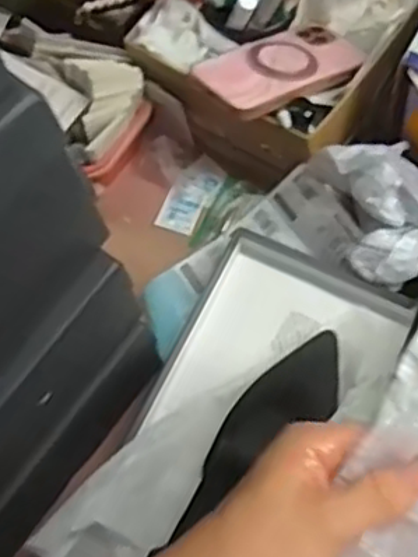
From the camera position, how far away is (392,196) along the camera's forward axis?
0.59m

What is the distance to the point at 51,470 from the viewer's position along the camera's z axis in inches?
23.85

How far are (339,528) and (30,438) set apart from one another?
26.3 centimetres

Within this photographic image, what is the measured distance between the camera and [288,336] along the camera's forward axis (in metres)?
0.66

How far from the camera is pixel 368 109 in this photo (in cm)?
65.9

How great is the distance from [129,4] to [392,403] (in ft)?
1.45

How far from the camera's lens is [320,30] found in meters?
0.69

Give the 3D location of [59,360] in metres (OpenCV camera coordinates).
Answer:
(-0.092, 0.050, 0.526)

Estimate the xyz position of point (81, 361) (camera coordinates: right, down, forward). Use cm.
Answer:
(-8.3, 5.4, 55.5)

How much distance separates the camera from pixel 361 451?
1.216 ft

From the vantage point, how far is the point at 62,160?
38.1 centimetres

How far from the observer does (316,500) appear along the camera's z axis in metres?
0.35

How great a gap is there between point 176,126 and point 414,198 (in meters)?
0.23

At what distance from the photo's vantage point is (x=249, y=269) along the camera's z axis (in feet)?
2.22

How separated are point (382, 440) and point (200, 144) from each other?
41.2cm

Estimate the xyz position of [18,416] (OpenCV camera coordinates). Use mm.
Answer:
(-115, 84, 521)

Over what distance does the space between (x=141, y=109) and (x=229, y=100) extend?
12.6cm

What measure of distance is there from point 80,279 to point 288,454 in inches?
7.59
